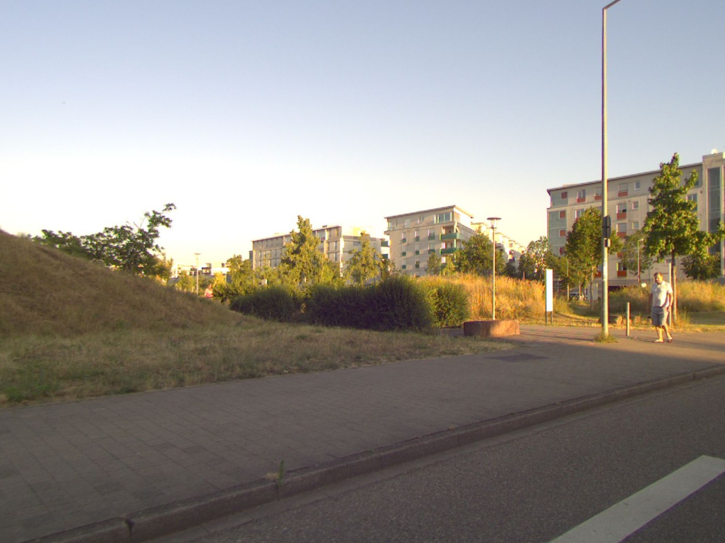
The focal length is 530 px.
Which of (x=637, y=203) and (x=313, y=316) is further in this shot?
(x=637, y=203)

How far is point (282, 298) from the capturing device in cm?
2077

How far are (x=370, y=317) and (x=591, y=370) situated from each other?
351 inches

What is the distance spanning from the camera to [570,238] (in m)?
31.6

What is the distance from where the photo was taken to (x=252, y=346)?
994 cm

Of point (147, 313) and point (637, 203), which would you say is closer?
point (147, 313)

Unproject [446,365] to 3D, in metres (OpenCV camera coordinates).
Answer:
(1.37, 1.49, 8.84)

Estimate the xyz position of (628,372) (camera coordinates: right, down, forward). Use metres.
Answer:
(4.11, 1.51, 8.50)

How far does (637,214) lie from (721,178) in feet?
35.1

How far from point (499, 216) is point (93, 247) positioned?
17.2 metres

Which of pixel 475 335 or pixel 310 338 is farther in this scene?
pixel 475 335

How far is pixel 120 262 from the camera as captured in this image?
1965cm

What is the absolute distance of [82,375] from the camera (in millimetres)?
6738

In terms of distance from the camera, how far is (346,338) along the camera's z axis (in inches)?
469

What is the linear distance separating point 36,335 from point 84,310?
10.4 feet

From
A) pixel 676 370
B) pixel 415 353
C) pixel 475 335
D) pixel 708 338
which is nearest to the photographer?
pixel 676 370

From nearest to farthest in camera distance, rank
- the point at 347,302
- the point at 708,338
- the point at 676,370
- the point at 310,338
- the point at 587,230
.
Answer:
the point at 676,370 < the point at 310,338 < the point at 708,338 < the point at 347,302 < the point at 587,230

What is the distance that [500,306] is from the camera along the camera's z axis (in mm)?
25334

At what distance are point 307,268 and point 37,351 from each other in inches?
1164

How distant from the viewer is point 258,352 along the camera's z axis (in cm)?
893

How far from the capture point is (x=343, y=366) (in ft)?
28.0

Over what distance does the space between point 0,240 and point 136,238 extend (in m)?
4.40

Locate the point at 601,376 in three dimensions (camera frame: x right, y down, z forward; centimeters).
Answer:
(351, 150, 809)
